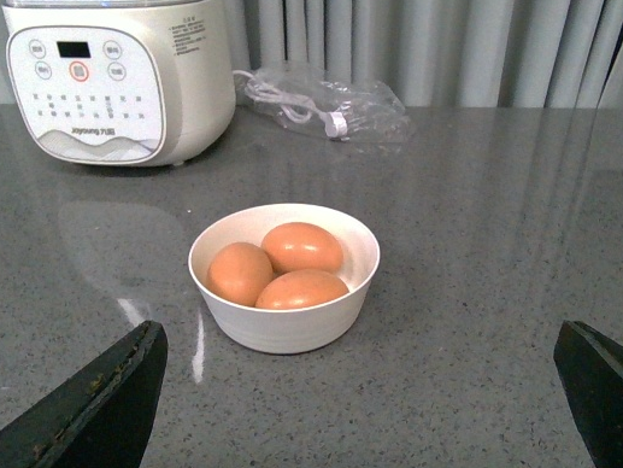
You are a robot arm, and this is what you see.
remaining TCP advance to the round white bowl at x=284, y=323: 13 cm
lateral correction for the round white bowl at x=284, y=323: left
